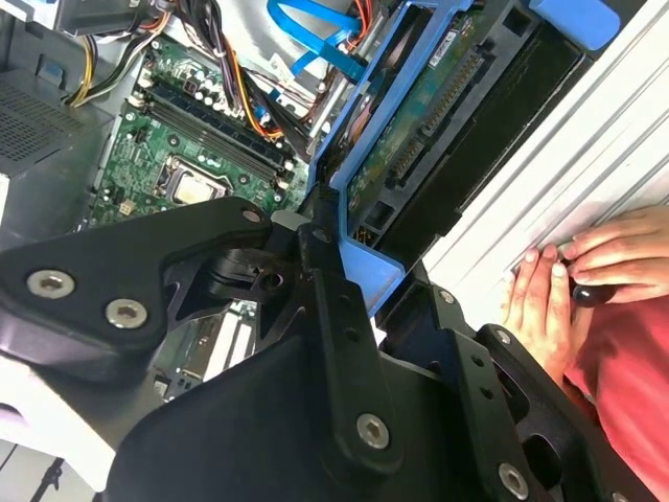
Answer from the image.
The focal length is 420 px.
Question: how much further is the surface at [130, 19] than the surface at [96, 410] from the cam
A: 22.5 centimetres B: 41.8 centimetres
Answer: A

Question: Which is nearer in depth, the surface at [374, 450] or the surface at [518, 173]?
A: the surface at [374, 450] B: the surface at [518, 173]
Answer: A

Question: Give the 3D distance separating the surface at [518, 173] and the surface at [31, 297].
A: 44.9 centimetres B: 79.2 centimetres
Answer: A

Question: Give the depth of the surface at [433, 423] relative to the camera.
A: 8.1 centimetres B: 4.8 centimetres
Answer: A

